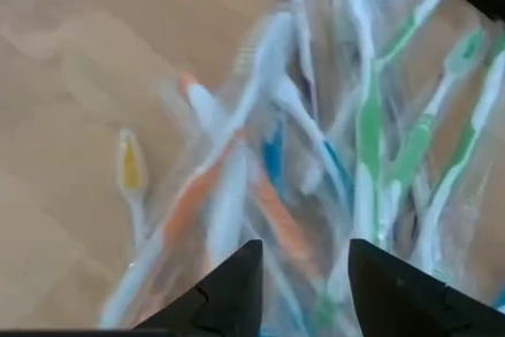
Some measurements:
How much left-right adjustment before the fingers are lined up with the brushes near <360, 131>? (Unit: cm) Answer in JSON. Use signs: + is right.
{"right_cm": 3.3}
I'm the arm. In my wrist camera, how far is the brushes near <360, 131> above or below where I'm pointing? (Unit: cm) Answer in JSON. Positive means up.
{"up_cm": 2.0}
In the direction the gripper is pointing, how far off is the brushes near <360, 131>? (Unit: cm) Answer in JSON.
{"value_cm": 8.0}
